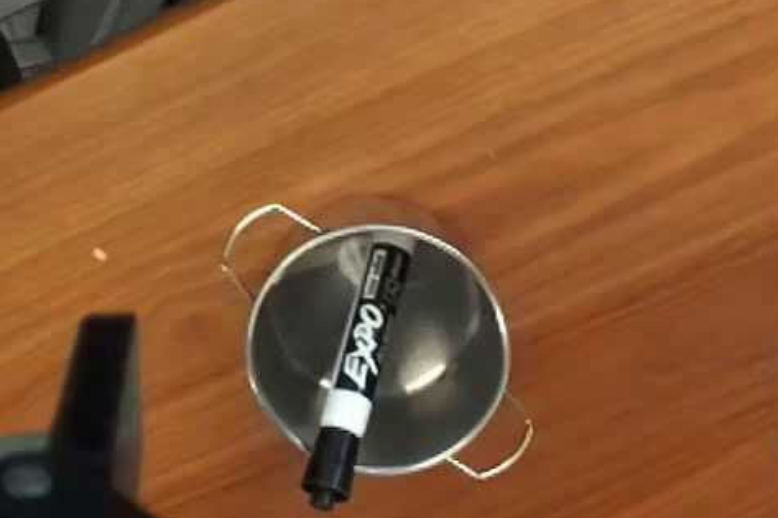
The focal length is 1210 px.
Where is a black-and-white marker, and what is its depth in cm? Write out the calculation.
Location: (361, 359)
Opposite edges: (319, 509), (390, 242)
Span in the image = √((390 − 319)² + (509 − 242)²) = 276 px
Real span ≈ 10.8 cm
Distance = focal length × real span / span in the image = 1210 × 10.8 / 276 = 47.3 cm
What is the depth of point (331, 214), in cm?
49.0
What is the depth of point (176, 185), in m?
0.504
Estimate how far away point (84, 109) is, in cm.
50.1
